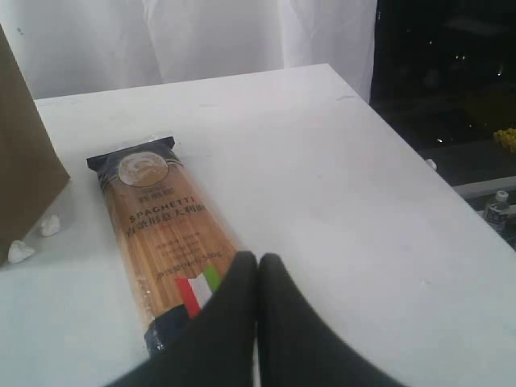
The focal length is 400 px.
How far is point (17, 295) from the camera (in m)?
0.330
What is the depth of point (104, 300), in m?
0.320
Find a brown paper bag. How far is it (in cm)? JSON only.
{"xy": [33, 173], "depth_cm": 40.3}
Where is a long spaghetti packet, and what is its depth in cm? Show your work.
Location: (178, 251)
Endpoints: (122, 255), (219, 223)
Apparent span = sqrt((219 - 122)^2 + (255 - 223)^2) = 102 px
Real span: about 8.6 cm
Depth = focal length * real span / apparent span = 400 * 8.6 / 102 = 33.7 cm
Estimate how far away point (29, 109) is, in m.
0.394
